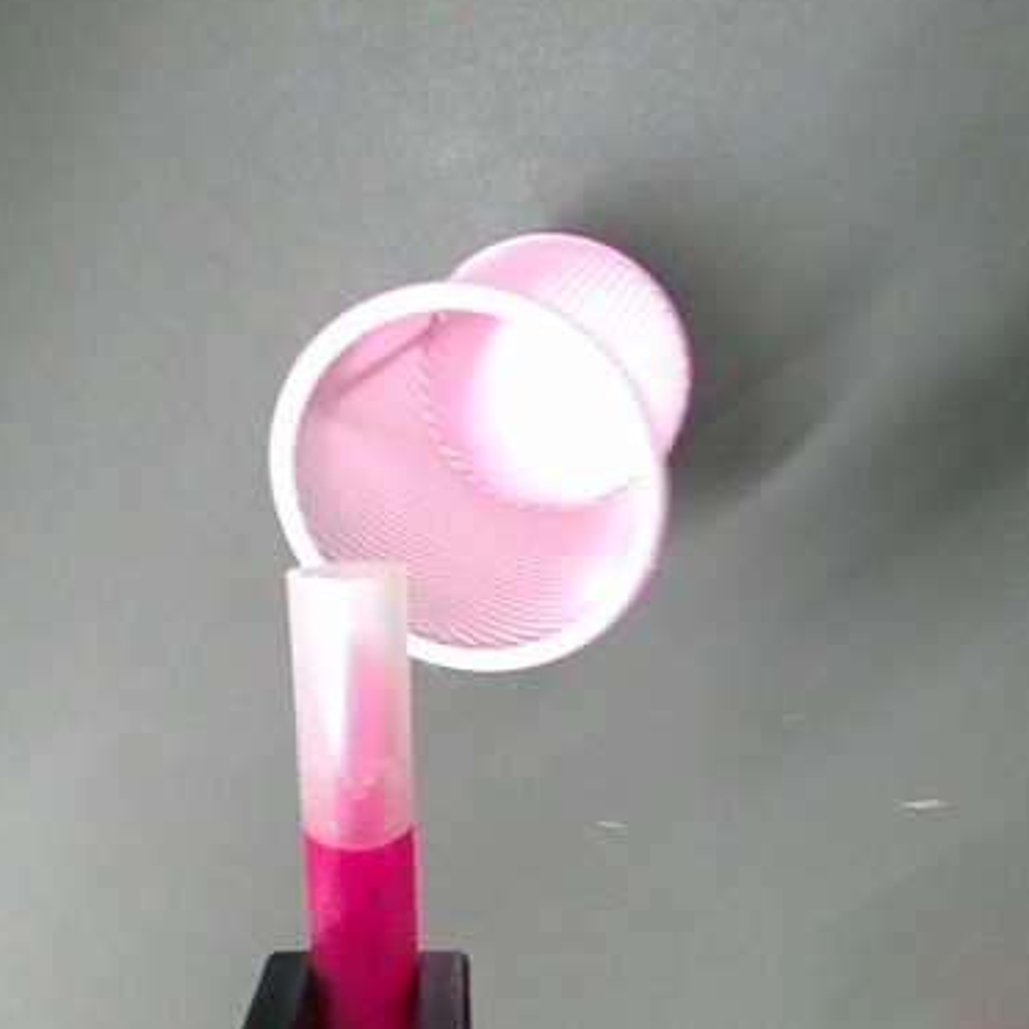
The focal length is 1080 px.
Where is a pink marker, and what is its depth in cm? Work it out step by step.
Pixel: (358, 894)
Edges: (310, 938), (415, 933)
Span in the image = √((415 - 310)² + (938 - 933)²) = 105 px
True span ≈ 1.4 cm
Distance = focal length · true span / span in the image = 1080 · 1.4 / 105 = 14.4 cm
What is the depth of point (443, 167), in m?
0.298
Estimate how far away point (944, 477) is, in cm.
29.8
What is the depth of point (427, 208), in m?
0.305
